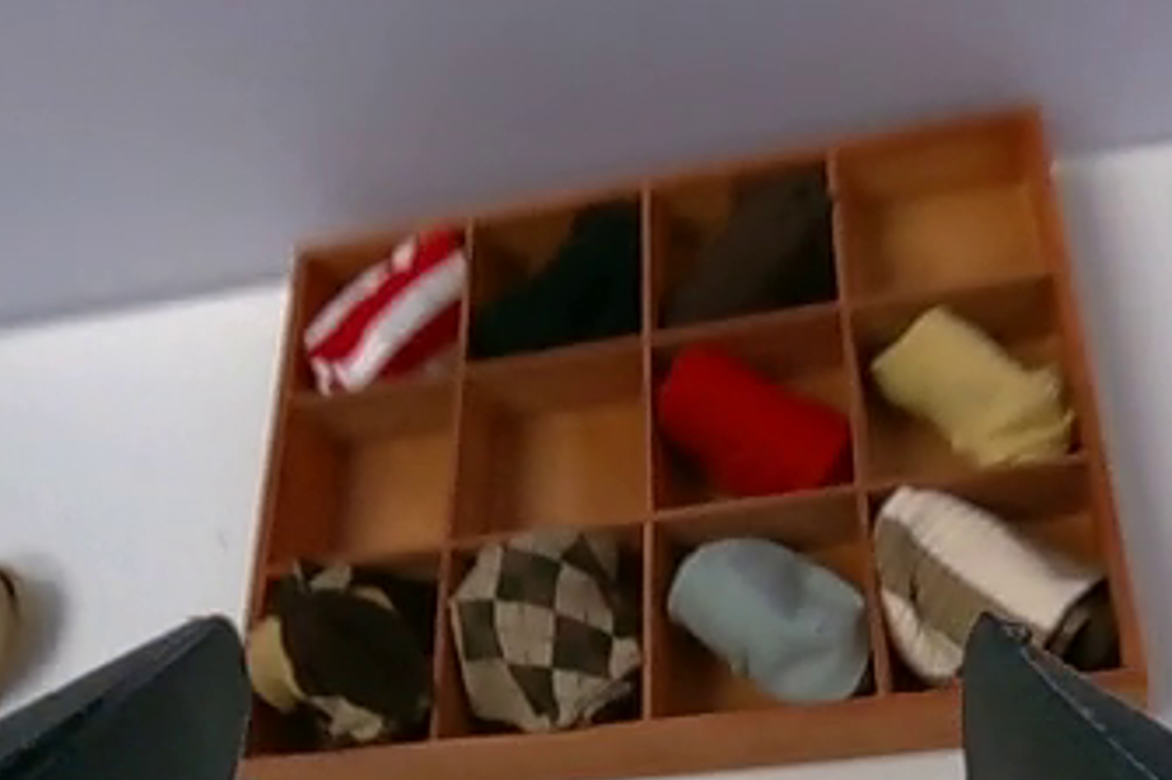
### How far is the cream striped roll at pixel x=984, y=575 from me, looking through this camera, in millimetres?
485 mm

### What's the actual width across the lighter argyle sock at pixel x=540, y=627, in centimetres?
7.2 cm

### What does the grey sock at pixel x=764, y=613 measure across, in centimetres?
5.1 cm

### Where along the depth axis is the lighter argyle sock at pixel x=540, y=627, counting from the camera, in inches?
20.1 in

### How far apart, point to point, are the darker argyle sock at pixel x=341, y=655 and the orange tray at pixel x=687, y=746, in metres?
0.136 m

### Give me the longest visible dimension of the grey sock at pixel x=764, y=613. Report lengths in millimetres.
80 mm

